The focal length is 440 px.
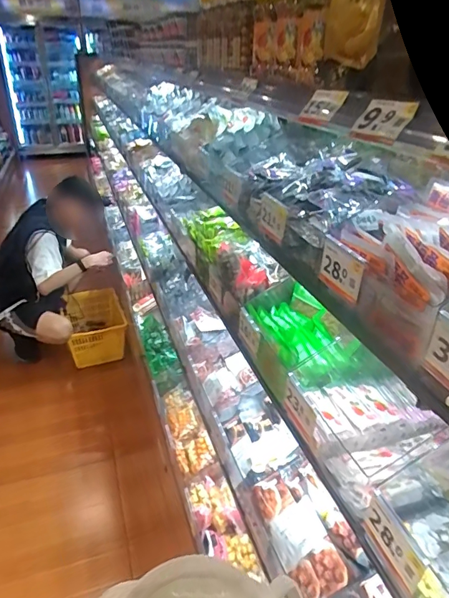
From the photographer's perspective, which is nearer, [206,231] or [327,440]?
[327,440]

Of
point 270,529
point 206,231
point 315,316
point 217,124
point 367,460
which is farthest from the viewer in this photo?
point 217,124

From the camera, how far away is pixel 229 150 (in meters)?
1.493

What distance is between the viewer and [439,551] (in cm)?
51.2

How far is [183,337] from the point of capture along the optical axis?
53.61 inches

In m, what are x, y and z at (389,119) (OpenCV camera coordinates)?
(0.223, -0.243, 0.596)

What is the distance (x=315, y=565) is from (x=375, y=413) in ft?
0.819

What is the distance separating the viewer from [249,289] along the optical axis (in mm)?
968

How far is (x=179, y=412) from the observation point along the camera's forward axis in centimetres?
144.0

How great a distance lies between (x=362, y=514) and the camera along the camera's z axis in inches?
22.07

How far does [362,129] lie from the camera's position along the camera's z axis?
2.073ft

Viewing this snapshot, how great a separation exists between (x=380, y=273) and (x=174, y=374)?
1166 millimetres

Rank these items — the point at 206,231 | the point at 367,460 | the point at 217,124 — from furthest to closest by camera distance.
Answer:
the point at 217,124 → the point at 206,231 → the point at 367,460

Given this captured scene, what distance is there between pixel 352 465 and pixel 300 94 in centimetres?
73.9

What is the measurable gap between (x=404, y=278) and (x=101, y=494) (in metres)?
1.704

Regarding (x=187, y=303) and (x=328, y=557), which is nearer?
(x=328, y=557)

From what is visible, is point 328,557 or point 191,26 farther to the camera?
point 191,26

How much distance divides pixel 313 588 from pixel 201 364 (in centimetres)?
62.1

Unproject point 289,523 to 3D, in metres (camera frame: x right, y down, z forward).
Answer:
(0.108, 0.371, 0.729)

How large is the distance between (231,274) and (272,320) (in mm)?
192

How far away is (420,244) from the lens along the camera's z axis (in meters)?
0.536

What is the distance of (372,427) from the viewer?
677 mm

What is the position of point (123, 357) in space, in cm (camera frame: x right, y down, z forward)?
(-65.3, 38.2, 286.4)
